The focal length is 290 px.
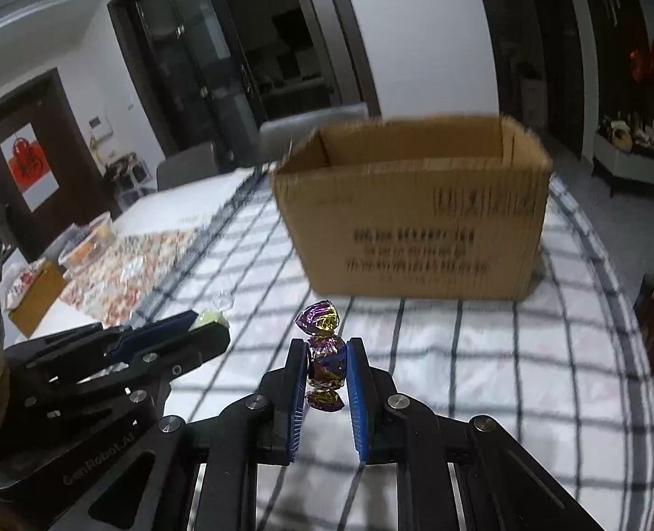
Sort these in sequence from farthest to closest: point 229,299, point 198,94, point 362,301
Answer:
point 198,94 → point 229,299 → point 362,301

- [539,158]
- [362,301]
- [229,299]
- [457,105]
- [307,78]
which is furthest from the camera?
[307,78]

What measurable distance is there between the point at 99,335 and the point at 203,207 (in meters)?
0.632

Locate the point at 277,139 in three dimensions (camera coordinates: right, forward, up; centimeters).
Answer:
(-14.4, 78.1, 37.2)

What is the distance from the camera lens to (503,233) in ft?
0.652

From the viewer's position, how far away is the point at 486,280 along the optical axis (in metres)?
0.238

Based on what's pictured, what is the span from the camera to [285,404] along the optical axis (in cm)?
7.9

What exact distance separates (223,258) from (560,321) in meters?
0.480

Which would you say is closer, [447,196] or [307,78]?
[447,196]

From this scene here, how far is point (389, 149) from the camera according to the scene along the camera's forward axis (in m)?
0.324

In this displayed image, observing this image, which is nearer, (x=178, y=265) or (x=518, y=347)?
(x=518, y=347)

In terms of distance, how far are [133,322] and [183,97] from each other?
1840 mm

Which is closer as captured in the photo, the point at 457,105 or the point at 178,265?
the point at 178,265

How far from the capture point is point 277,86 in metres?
3.277

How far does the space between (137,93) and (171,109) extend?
1.048 ft

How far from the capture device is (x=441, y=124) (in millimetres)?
281

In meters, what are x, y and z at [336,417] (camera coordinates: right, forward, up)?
(0.008, 0.218, -0.128)

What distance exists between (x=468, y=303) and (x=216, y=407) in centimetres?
27.9

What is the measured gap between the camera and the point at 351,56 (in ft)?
3.743

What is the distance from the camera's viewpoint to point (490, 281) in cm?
23.8

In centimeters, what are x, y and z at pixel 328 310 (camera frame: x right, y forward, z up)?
(0.1, 12.4, -2.0)

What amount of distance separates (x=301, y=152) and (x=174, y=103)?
6.487 feet

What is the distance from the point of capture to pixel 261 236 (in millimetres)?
477
